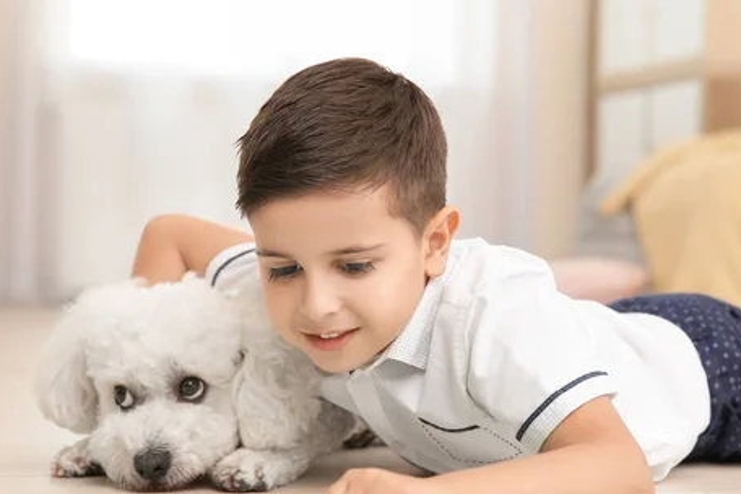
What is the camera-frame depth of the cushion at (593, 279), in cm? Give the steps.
Edges: (554, 276), (648, 283)
Actual size across the line of sight ≈ 24.7 cm
Apparent size = √((648 − 554)² + (283 − 276)²) = 94 px
Focal length ≈ 1330 px
Depth = focal length × actual size / apparent size = 1330 × 24.7 / 94 = 349.5 cm
